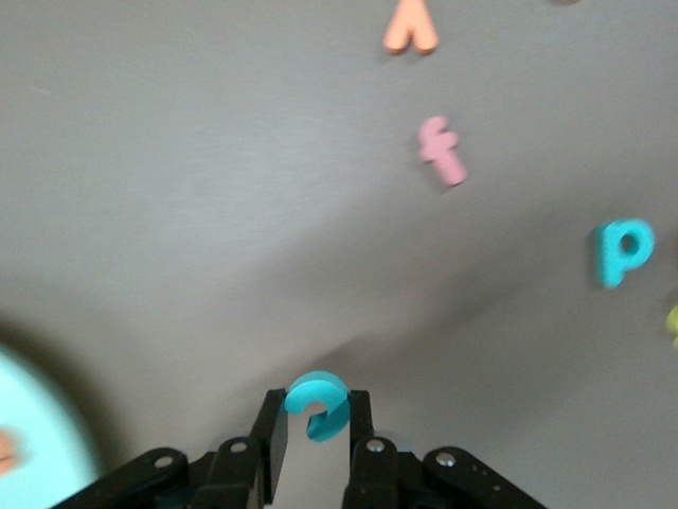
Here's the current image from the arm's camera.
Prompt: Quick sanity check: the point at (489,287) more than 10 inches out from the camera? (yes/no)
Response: no

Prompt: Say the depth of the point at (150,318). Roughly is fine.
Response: 8 inches

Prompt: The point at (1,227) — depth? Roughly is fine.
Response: 8 inches

